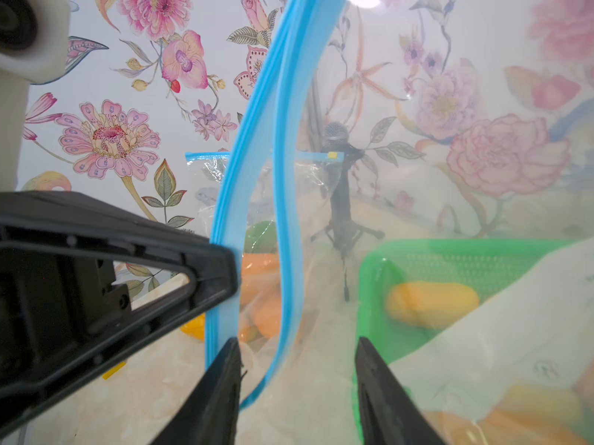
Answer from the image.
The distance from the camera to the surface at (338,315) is 16.4 inches.
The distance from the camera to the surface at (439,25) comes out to 14.8 inches.
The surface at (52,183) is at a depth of 17.6 inches.
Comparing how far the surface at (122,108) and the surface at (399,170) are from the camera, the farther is the surface at (399,170).
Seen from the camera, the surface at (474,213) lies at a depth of 18.5 inches.
